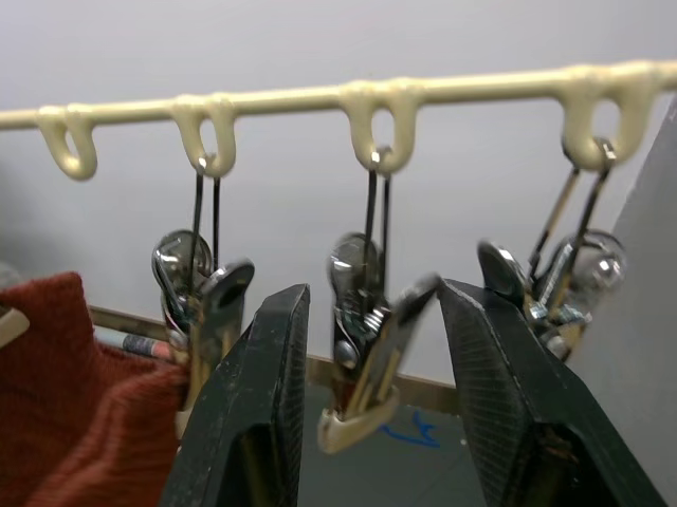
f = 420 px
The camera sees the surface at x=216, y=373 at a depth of 0.070 m.
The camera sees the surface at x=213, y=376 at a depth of 0.069 m.
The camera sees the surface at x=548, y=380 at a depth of 0.064 m.
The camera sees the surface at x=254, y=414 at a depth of 0.061 m.
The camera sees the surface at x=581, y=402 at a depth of 0.062 m.
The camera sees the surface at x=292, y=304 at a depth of 0.087 m.
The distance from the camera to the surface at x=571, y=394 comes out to 0.062 m.
